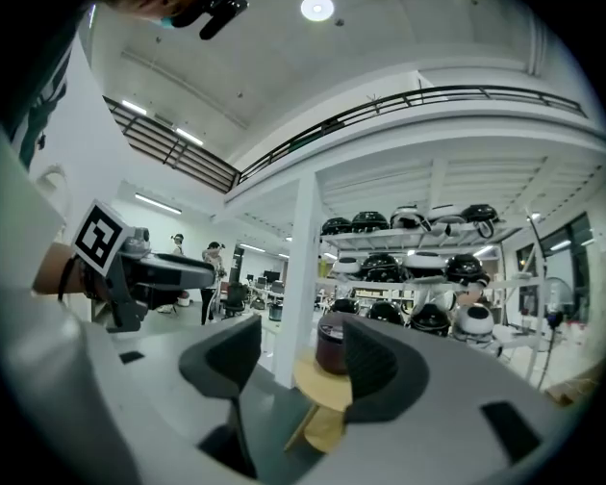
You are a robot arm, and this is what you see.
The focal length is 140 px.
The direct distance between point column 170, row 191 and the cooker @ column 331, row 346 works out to 4.11 metres.
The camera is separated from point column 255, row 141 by 3.89 metres.
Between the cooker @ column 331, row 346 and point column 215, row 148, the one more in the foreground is the cooker @ column 331, row 346.
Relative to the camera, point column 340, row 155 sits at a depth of 1.44 metres.
